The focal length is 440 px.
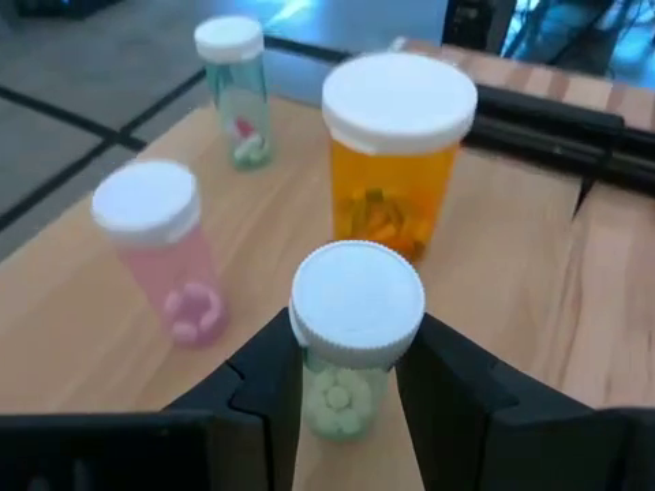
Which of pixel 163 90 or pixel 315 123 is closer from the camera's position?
pixel 315 123

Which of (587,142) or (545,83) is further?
(545,83)

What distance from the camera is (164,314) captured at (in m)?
0.14

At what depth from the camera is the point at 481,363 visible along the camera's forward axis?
0.07m

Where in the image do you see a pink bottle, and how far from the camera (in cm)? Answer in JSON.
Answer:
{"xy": [165, 253], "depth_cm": 11.3}

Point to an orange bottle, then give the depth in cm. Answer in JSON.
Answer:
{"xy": [395, 150], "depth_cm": 12.4}

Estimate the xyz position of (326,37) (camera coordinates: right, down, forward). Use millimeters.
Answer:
(-8, -1089, 2316)

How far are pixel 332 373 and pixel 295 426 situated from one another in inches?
0.51

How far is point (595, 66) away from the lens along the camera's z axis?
6.709ft

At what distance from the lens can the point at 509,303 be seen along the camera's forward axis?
1.092 ft

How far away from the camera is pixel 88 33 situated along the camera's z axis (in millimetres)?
2515

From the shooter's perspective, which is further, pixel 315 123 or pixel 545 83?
pixel 545 83

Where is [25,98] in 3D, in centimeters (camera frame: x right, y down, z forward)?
(-149.2, -72.4, 208.9)

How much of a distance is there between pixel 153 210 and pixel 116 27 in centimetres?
300.3

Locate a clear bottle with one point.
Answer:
(235,89)

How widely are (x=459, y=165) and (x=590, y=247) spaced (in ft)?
0.44

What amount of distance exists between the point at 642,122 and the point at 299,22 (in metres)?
2.31

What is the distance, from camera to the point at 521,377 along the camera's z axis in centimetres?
7.0

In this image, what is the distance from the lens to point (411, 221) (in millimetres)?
157

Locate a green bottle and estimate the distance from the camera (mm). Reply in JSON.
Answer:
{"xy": [350, 340], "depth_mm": 83}

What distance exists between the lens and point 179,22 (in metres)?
2.57
